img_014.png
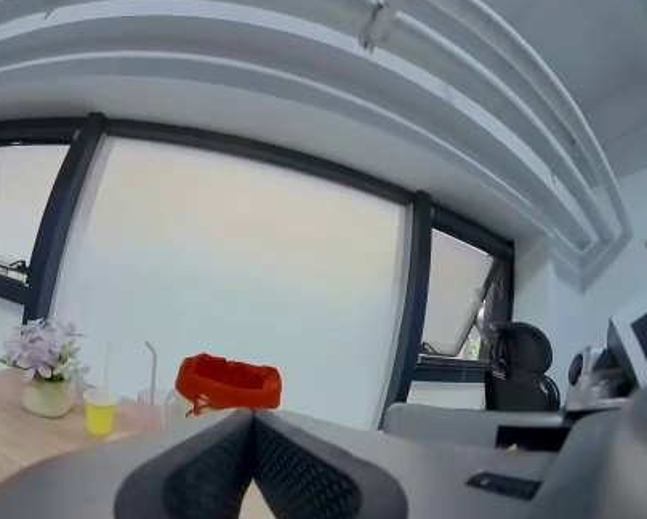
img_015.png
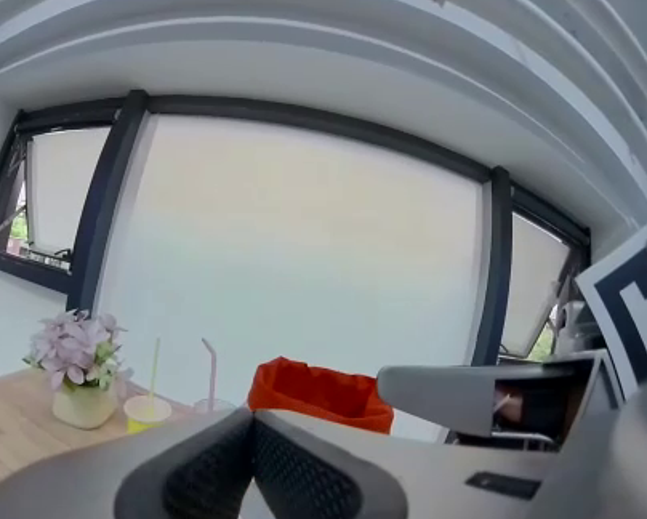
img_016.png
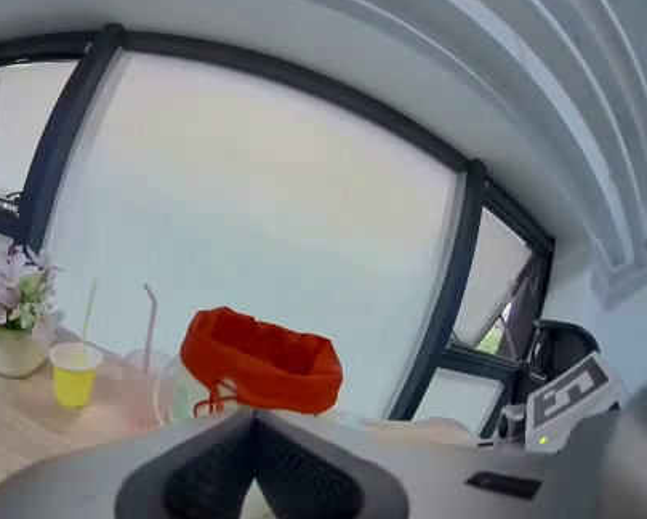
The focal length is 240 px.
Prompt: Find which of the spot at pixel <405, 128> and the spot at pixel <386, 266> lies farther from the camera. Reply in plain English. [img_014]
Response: The spot at pixel <386, 266>, by depth.

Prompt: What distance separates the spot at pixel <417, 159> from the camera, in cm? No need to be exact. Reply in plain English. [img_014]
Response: Maybe 106 centimetres.

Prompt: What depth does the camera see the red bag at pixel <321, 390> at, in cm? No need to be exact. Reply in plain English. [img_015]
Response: I'd say 35 centimetres.

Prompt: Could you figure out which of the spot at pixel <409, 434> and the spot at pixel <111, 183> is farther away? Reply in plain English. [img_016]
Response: I'd go with the spot at pixel <111, 183>.

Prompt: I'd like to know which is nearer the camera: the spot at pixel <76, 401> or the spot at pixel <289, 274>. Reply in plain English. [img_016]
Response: That would be the spot at pixel <76, 401>.

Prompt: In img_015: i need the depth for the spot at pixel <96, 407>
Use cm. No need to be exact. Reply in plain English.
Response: The spot at pixel <96, 407> sits about 22 centimetres away.

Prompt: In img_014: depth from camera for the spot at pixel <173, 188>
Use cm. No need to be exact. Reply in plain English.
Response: 89 centimetres or so.

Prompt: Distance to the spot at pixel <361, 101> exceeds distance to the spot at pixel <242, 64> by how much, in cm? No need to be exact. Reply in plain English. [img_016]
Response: Close to 14 centimetres.

